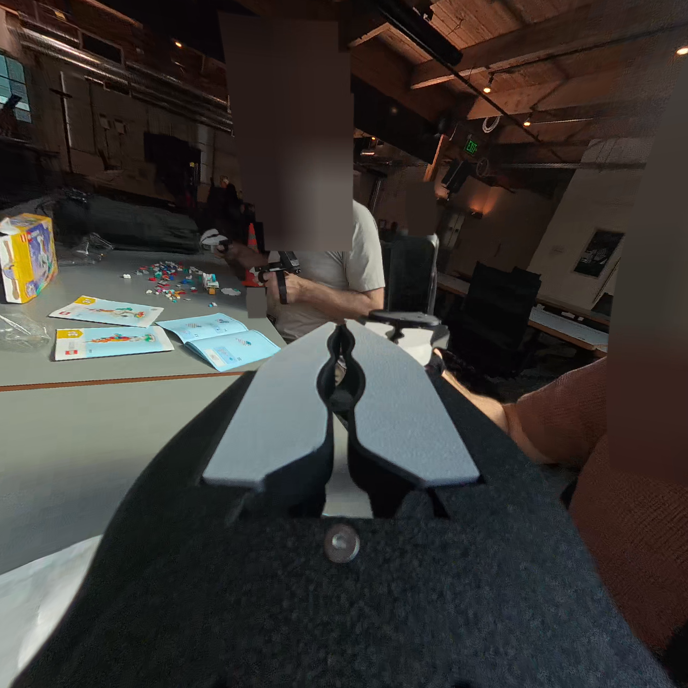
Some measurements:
how far apart the spot at pixel 300,414 and the spot at pixel 647,19
Report lengths in m. Roughly is fine. Reply in plain English.
Straight line: 4.6 m.
In this picture, how far from the camera is the spot at pixel 393,30 (m)? Roughly is fine. Reply in plain English.
Somewhere near 3.8 m.
I'd like to know which is nearer the camera: the spot at pixel 173,27 or the spot at pixel 215,223. Reply in plain English.
The spot at pixel 215,223 is closer to the camera.
Camera-to-spot at pixel 647,19 range (m)? Roughly is fine. Reply in plain English.
About 2.5 m from the camera.
Estimate depth: the spot at pixel 593,536. Report lengths in m. Roughly is fine. Reply in plain English.
Roughly 0.3 m from the viewpoint.
How far is the spot at pixel 173,27 to the spot at pixel 443,457 (m)? Roughly is fine. Reply in plain English.
Just about 5.3 m.
Say how far the spot at pixel 215,223 is from the spot at pixel 593,536. Report lengths in m. Roughly is fine. Reply in plain English.
It's about 2.5 m.
